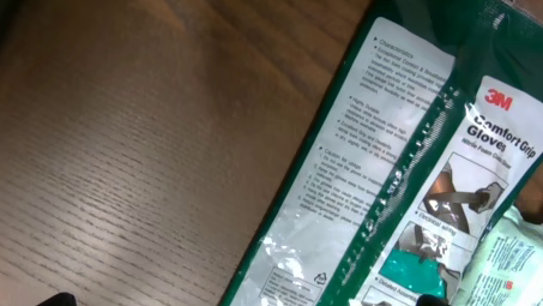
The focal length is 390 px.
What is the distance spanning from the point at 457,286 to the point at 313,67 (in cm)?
16.3

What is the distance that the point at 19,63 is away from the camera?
206 millimetres

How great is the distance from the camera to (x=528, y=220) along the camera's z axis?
10.87 inches

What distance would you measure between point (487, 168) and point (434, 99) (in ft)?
0.171

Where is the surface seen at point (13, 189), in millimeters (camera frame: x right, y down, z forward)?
(-152, 21, 216)

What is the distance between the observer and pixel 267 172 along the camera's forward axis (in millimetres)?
240

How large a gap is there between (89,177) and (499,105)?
0.241 meters

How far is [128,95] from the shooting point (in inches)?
8.62

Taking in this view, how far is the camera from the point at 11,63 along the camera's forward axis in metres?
0.206

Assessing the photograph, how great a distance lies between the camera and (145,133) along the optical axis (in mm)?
224

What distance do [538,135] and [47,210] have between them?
0.294 meters

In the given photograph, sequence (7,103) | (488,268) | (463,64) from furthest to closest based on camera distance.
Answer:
(488,268) → (463,64) → (7,103)

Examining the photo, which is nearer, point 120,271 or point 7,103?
point 7,103

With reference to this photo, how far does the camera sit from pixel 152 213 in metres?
0.232

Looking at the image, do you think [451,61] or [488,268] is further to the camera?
[488,268]

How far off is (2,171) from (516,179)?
0.304 m

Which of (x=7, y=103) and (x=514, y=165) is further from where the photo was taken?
(x=514, y=165)

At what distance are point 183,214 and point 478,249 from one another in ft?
0.613

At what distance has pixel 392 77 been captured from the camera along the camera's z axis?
0.756 ft

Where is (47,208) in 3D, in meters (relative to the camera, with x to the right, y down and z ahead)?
(-0.134, 0.033, 0.221)

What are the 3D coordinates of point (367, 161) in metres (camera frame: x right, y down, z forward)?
(0.056, 0.005, 0.236)

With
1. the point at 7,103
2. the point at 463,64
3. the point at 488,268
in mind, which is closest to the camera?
the point at 7,103

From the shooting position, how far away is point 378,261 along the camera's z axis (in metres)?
0.243
